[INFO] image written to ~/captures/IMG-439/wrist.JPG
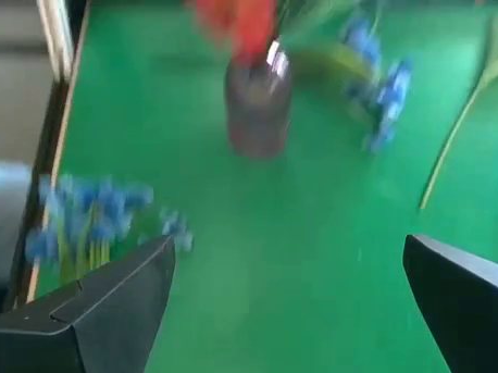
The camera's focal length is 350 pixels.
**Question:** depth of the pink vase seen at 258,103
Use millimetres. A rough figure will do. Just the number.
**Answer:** 302

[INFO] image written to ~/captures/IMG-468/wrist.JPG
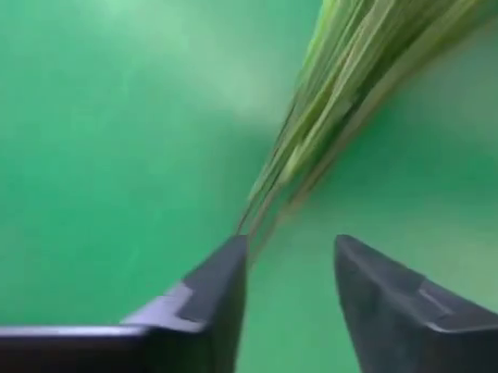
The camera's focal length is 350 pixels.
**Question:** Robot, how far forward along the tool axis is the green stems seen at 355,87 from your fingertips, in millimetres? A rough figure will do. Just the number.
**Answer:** 45

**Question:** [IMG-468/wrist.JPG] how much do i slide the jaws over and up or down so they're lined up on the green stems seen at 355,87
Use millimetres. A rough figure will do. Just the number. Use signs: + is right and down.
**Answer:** [24, -46]

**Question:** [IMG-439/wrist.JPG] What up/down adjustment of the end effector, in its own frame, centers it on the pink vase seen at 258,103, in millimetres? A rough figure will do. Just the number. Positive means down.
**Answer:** -20

